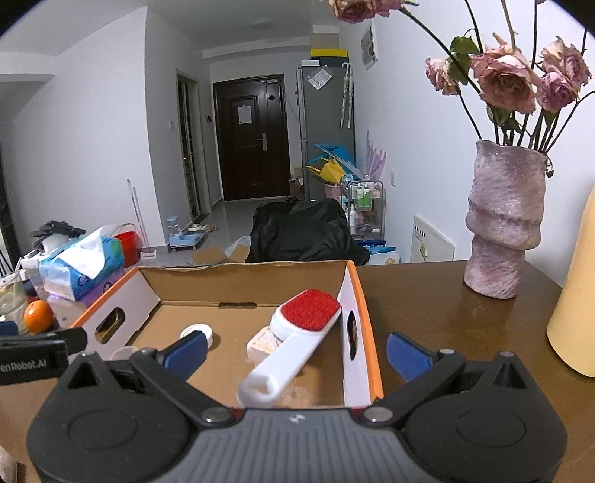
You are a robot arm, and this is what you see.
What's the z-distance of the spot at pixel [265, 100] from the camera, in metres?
3.838 m.
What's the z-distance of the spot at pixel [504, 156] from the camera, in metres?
0.274 m.
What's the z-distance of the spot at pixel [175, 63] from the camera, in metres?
2.403 m.
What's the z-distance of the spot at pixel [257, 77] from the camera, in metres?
3.646 m.
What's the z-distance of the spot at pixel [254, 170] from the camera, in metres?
4.359 m.
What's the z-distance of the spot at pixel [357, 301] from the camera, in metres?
0.280 m.
